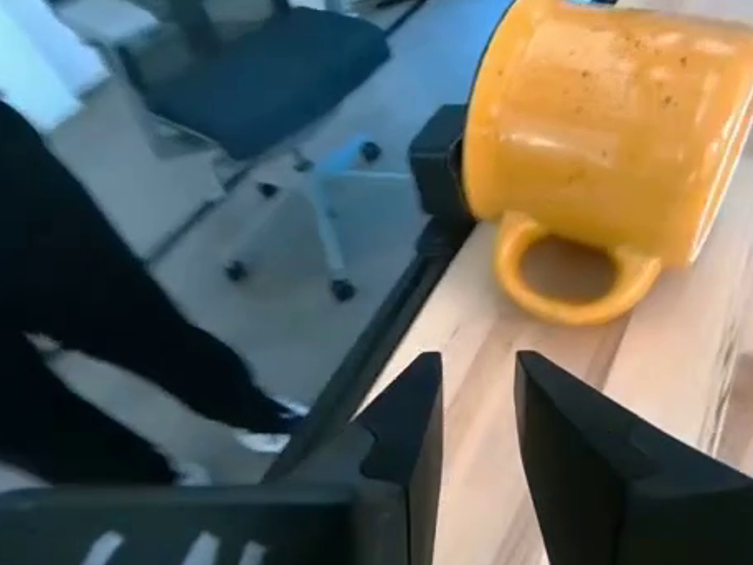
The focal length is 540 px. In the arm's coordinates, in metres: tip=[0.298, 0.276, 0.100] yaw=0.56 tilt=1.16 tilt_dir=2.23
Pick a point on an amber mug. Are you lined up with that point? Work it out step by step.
Amber mug: pixel (618, 90)
Where the gripper would land, going straight down: (537, 553)
Gap right in the picture ~ 0.056 m
Gap up in the picture ~ 0.125 m
Picture right, in the arm's axes = (cos(yaw), sin(yaw)) = (cos(0.56), sin(0.56)) = (0.847, 0.531)
Picture up, in the arm's axes = (-sin(yaw), cos(yaw)) = (-0.531, 0.847)
Move = gap right * picture right + gap up * picture up = 0.056 * (0.847, 0.531) + 0.125 * (-0.531, 0.847) = (-0.019, 0.136) m
Goal = tip + move = (0.298, 0.276) + (-0.019, 0.136) = (0.279, 0.412) m
Distance to move = sqrt((-0.019)**2 + 0.136**2) = 0.137 m
Lined up (within 0.02 m)? 0.137 >= 0.02, so no
